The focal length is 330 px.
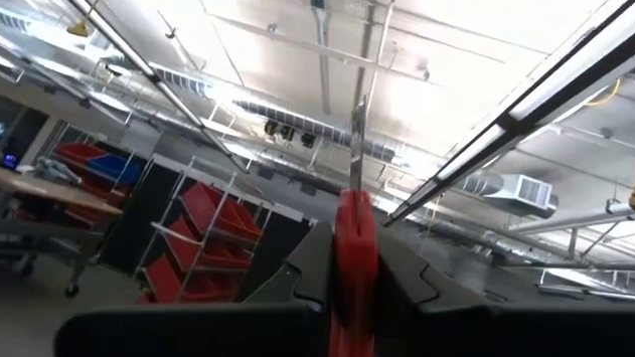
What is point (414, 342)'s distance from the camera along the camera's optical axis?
0.060 metres

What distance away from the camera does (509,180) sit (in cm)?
272.0

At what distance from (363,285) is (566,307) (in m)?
0.050

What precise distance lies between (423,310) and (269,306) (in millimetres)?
33

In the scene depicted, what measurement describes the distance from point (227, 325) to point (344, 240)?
50 mm

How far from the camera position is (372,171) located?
3742mm

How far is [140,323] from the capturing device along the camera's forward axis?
35mm

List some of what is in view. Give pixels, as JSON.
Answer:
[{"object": "blade", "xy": [357, 149]}]

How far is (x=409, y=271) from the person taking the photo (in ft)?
0.235

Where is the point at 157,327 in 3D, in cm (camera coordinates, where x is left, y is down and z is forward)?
(1.7, 1.6, 3.5)

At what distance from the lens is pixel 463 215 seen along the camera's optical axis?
3781 mm

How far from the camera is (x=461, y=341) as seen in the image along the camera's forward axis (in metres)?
0.044

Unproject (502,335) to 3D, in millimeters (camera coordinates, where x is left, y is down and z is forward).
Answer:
(-21, 18, 36)

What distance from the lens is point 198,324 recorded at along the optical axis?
3.5 centimetres
